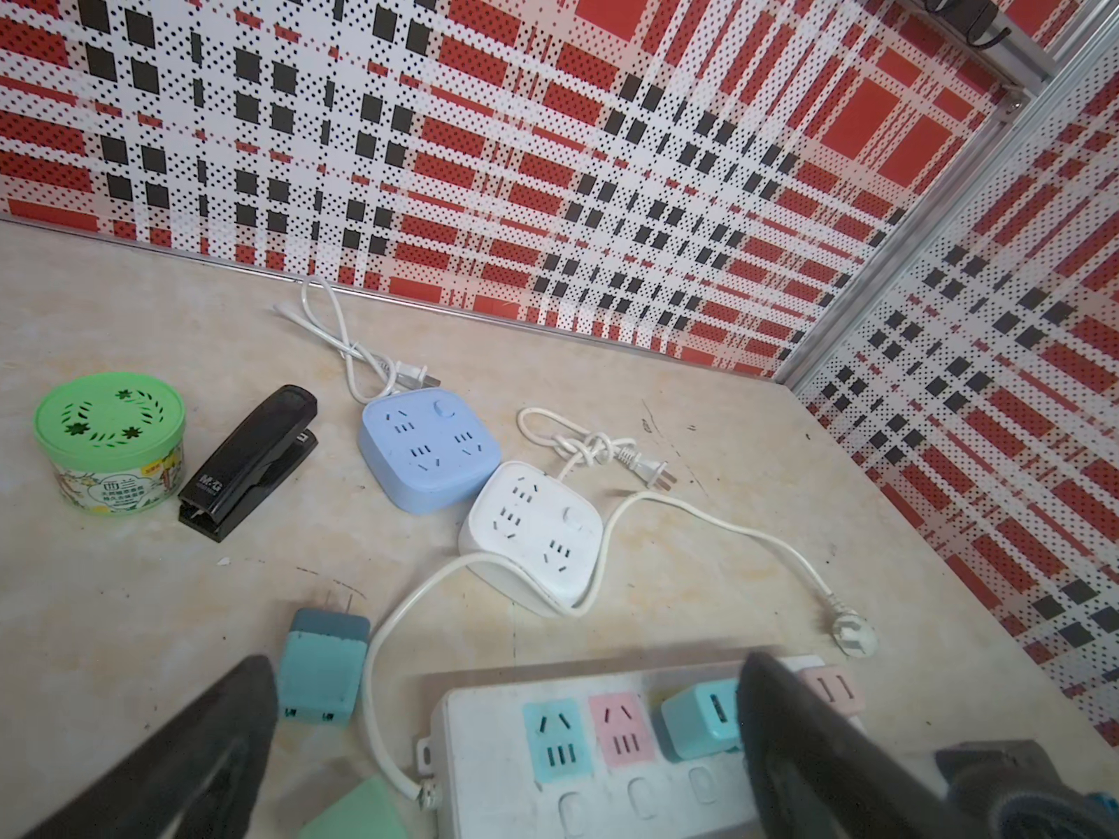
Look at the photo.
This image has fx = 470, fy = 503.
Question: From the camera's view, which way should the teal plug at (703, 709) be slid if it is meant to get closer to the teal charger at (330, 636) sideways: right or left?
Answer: Left.

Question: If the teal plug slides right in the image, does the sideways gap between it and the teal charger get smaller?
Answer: No.

